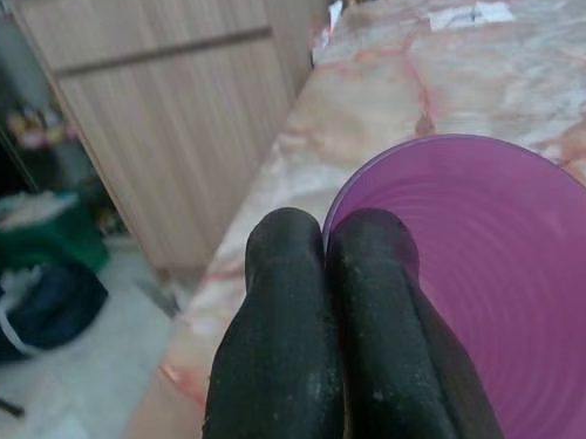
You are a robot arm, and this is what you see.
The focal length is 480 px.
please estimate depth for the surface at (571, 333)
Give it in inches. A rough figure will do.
5 inches
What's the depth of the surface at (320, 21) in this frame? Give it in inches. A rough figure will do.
46 inches
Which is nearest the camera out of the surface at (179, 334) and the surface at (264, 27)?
The surface at (179, 334)
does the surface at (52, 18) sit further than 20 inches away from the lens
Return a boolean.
True
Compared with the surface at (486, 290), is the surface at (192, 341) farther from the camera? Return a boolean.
True
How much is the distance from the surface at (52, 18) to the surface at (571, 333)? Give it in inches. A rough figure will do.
45 inches
